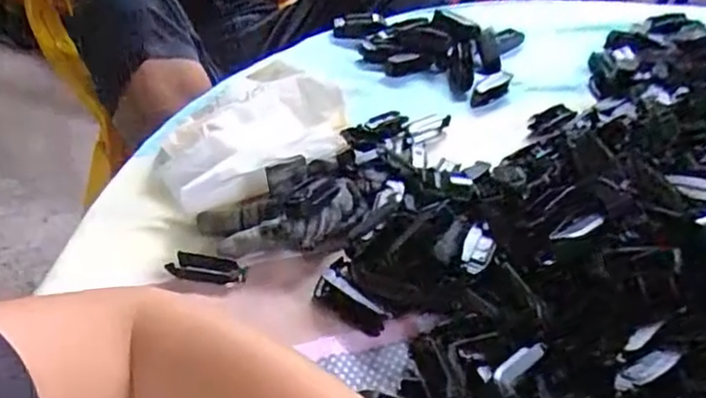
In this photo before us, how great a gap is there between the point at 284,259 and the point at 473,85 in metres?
0.30

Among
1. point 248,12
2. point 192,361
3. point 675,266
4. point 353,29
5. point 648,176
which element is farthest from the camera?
point 248,12

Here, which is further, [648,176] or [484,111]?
[484,111]

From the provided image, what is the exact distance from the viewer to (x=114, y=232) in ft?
1.38

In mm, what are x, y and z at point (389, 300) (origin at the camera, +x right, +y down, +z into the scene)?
(21, 63, 403)

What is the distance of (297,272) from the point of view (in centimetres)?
41.6

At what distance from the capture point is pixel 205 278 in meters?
0.40

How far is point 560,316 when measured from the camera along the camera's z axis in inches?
15.11

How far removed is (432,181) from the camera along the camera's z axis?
0.47 meters

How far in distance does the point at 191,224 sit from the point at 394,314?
15.2 cm

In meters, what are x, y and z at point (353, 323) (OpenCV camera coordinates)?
(-0.001, 0.076, 0.390)

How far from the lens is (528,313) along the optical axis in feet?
1.27

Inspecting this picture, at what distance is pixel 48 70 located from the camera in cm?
235.3

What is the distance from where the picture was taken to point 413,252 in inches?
16.31

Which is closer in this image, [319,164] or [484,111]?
[319,164]

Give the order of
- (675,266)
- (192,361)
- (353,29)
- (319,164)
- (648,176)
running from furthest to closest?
(353,29), (319,164), (648,176), (675,266), (192,361)

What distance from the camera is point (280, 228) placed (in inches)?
16.26

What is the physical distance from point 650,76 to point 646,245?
12.28 inches

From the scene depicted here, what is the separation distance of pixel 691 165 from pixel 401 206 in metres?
0.17

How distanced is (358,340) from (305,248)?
2.89 inches

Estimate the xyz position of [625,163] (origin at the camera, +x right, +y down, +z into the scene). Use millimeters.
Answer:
(161, -19, 445)

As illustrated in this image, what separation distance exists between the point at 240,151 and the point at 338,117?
0.322ft

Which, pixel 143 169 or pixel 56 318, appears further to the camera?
pixel 143 169
